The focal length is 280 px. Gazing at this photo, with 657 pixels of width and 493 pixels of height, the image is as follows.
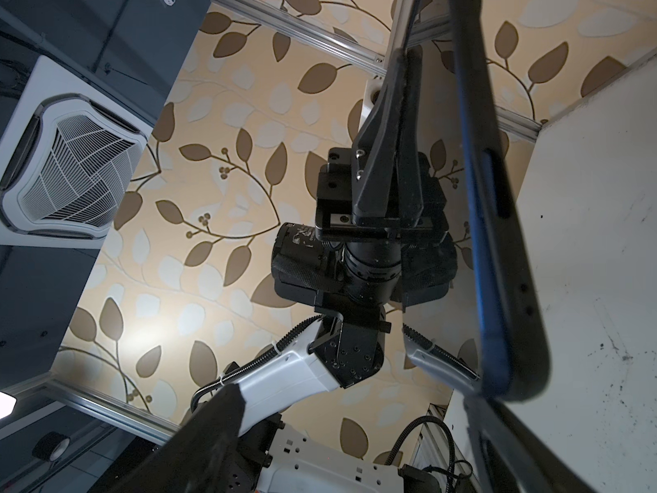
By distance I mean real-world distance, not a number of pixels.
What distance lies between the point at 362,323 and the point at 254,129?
0.667 meters

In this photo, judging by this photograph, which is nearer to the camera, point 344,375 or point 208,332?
point 344,375

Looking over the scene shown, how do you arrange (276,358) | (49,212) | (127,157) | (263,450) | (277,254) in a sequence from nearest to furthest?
(277,254) < (276,358) < (263,450) < (49,212) < (127,157)

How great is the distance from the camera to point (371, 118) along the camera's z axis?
17.5cm

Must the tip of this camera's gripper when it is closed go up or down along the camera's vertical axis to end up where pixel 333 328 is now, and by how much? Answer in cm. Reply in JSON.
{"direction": "down", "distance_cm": 2.9}

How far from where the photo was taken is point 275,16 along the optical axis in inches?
29.62

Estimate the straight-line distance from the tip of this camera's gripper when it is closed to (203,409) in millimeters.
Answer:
45

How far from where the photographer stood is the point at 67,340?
0.767 m

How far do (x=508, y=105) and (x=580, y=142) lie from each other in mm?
237

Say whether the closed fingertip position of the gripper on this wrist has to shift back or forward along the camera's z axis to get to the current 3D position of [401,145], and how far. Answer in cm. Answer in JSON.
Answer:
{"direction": "forward", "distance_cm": 5.3}

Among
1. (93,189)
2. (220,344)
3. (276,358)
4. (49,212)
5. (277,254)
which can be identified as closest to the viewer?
(277,254)

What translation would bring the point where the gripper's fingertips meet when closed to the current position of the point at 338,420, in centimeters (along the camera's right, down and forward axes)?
(2.3, 36.7, 62.1)

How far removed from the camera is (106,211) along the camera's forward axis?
2134 millimetres

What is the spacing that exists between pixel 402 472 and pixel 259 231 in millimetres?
569

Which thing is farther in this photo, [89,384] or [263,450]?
[89,384]

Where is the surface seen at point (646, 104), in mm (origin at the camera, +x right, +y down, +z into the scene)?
(484, -203, 372)

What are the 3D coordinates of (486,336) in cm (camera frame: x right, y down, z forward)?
(3.8, 2.0, 6.4)

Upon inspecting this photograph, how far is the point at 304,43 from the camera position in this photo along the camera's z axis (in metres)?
0.768

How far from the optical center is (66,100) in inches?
65.25

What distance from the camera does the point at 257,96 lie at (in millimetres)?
768

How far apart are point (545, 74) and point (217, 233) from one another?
842mm

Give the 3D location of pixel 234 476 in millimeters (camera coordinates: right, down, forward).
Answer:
(-115, 268, 362)

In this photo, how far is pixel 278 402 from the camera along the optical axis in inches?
12.75

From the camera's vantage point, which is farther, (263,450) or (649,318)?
(263,450)

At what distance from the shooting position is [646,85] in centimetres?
38.4

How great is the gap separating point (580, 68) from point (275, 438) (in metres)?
0.821

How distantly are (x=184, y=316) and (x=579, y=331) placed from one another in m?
0.822
